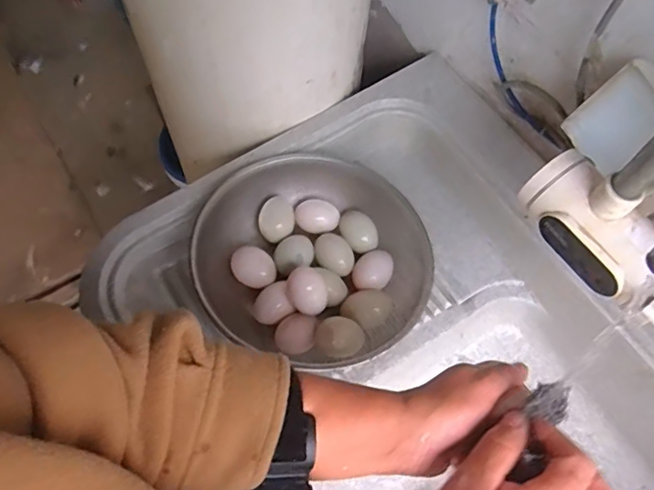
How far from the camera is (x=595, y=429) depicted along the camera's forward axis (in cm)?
70.6

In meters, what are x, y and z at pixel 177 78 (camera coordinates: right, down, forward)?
(-0.180, -0.201, 0.631)

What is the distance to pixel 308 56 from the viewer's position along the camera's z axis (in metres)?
0.608

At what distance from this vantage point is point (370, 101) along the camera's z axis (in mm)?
716

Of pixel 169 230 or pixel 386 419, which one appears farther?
pixel 169 230

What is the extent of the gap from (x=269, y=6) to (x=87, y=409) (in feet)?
1.393

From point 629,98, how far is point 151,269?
0.559m

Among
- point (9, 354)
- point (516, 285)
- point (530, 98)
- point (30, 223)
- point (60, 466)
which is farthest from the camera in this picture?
point (30, 223)

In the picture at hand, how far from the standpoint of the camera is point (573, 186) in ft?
1.436

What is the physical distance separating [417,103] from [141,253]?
41.6cm

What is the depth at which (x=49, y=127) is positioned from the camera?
158.8 cm

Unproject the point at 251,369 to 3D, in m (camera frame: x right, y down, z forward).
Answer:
(-0.048, 0.080, 0.337)

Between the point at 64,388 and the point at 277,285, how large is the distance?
1.228 ft

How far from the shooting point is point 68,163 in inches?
62.30

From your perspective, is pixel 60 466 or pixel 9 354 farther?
pixel 9 354

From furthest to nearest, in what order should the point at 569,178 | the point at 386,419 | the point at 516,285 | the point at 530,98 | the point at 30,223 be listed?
the point at 30,223 → the point at 516,285 → the point at 530,98 → the point at 569,178 → the point at 386,419

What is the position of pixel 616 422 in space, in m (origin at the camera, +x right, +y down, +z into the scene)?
(0.382, 0.234, 0.696)

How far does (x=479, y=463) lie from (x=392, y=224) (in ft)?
1.278

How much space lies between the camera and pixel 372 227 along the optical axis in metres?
0.677

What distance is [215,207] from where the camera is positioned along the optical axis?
0.654 metres

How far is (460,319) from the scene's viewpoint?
68.1cm

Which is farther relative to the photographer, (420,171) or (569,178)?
(420,171)

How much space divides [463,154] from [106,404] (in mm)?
581
